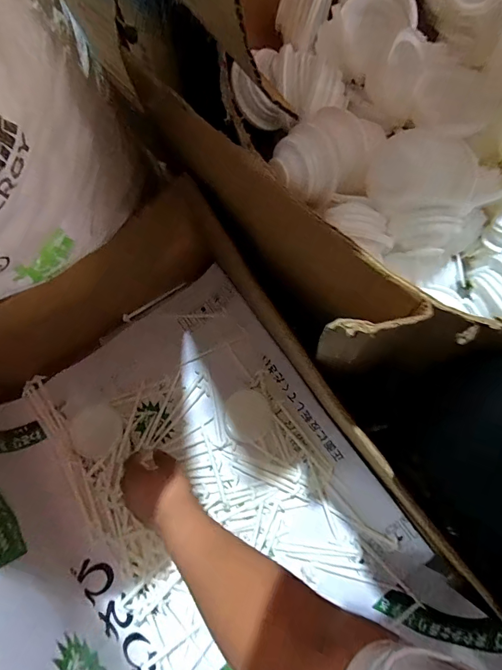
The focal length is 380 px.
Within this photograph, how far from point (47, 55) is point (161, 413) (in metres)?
0.508

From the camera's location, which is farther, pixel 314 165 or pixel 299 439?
pixel 299 439

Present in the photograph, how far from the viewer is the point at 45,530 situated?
54.4cm

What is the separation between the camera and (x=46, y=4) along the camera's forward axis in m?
0.222

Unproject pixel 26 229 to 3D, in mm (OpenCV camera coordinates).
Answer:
(-160, -76, 268)

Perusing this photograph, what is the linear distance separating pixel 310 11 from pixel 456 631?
736mm

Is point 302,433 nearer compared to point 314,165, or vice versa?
point 314,165

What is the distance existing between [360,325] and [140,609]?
550 mm

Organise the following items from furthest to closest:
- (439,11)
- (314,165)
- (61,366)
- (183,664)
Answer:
1. (61,366)
2. (183,664)
3. (439,11)
4. (314,165)

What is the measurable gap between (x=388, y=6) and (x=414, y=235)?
0.745ft

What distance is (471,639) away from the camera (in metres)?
0.479

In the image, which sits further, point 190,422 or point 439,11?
point 190,422

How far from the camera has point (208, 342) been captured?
650mm

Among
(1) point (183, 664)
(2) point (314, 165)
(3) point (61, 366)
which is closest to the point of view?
(2) point (314, 165)

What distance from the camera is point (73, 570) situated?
1.779 feet

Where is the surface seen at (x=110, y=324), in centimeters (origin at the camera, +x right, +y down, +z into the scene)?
(-24.4, -2.0, 65.9)

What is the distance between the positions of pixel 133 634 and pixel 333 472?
0.359 m

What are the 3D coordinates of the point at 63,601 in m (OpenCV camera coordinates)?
(-0.245, 0.347, 0.516)

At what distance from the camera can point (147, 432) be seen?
62.5cm

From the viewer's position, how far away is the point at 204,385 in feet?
2.087

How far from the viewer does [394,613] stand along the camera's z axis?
551mm

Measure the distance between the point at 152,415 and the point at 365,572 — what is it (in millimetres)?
396

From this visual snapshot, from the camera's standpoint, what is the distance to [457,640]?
1.609 feet
